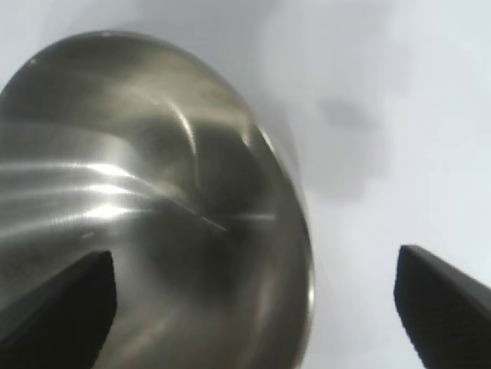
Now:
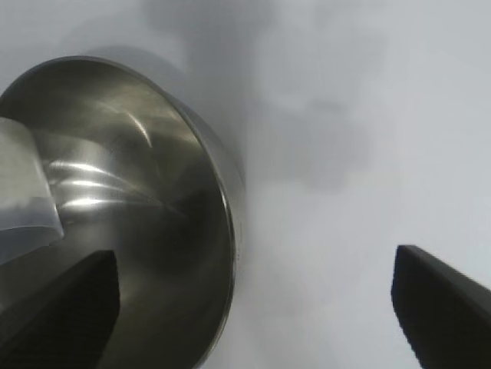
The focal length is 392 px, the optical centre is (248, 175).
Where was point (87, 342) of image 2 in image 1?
on the gripper
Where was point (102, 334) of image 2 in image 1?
on the gripper
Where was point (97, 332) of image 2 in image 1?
on the gripper
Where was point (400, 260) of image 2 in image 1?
on the gripper
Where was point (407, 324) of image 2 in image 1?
on the gripper
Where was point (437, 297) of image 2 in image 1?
on the gripper
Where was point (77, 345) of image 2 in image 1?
on the gripper
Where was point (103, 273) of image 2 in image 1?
on the gripper
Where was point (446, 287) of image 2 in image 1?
on the gripper
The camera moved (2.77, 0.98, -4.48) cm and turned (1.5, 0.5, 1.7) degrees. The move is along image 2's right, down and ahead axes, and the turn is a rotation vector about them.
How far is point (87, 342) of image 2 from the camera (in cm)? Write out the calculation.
Same point in image 1: it moves with the camera, so can't triangulate
Estimated depth ≈ 10.2 cm
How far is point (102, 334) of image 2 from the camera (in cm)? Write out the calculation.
Same point in image 1: it moves with the camera, so can't triangulate
Estimated depth ≈ 11.0 cm
